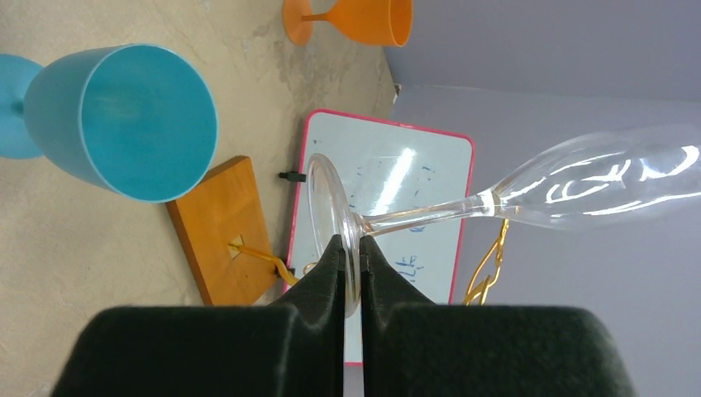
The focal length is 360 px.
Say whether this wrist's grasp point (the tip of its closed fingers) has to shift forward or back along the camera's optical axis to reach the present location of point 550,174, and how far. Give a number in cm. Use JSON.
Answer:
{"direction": "forward", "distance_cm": 2.8}

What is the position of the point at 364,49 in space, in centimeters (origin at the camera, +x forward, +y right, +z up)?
(74.0, 1.6, 32.1)

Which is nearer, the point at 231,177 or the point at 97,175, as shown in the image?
the point at 97,175

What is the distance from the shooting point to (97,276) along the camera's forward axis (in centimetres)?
34.0

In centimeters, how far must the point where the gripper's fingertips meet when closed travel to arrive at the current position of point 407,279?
49.6

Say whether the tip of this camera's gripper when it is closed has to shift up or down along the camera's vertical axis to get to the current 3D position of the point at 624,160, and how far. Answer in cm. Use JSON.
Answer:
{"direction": "up", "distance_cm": 3.7}

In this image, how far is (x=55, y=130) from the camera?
0.572 ft

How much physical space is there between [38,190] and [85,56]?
0.175 metres

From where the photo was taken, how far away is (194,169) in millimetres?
229

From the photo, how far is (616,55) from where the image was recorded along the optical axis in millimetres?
696

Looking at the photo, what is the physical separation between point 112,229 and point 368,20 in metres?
0.376

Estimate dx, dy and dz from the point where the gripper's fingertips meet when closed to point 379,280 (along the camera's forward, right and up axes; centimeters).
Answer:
(-5.7, 0.7, -0.5)

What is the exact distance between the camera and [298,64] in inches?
21.89

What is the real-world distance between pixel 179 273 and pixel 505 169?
0.674m

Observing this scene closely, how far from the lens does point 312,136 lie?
567 mm

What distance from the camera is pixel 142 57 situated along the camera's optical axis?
0.652 ft

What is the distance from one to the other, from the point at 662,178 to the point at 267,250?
0.467 metres

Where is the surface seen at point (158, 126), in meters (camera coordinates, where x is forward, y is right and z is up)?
(0.245, -0.137, 0.054)

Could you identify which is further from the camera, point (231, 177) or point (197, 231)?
point (231, 177)

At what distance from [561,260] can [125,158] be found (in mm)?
747

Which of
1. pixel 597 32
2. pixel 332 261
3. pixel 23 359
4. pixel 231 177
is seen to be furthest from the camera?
pixel 597 32

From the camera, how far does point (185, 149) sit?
0.775 feet

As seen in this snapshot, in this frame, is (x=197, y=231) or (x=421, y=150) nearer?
(x=197, y=231)

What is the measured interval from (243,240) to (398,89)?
65.7 cm

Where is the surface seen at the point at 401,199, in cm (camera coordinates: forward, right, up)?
(60.9, 7.4, 0.8)

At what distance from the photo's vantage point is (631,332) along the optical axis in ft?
2.086

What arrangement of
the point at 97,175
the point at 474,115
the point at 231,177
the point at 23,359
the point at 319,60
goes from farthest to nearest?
the point at 474,115
the point at 319,60
the point at 231,177
the point at 23,359
the point at 97,175
